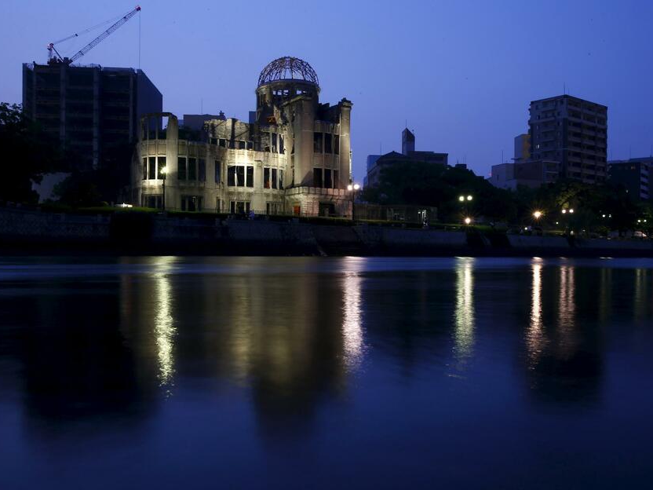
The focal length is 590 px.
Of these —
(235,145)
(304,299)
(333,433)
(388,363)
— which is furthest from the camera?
(235,145)

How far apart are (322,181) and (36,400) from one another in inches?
2763

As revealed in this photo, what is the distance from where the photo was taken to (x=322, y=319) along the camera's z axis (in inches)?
383

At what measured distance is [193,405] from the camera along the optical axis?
14.6ft

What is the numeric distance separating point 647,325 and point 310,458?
800 cm

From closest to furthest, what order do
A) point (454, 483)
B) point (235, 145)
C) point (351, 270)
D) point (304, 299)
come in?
point (454, 483) → point (304, 299) → point (351, 270) → point (235, 145)

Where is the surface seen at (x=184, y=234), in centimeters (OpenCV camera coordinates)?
(-1212, -90, 5015)

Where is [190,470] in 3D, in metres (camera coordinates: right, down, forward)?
(-0.74, 1.22, 3.19)

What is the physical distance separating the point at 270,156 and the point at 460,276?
53.9 meters

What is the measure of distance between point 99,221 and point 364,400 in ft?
149

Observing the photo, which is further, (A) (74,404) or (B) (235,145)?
(B) (235,145)

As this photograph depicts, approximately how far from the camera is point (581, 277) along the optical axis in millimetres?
23919

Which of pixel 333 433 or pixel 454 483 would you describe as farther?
pixel 333 433

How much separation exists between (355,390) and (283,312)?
5.85 metres

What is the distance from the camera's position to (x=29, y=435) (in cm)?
374

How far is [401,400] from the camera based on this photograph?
4639mm

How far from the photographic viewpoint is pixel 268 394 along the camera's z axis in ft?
15.8

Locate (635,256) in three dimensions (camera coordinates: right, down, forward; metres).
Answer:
(41.92, 1.54, 79.42)

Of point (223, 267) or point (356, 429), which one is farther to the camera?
point (223, 267)

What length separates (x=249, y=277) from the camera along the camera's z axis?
20.7 m

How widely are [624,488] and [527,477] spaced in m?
0.48

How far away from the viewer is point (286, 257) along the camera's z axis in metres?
46.1

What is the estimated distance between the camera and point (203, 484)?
3.05 meters
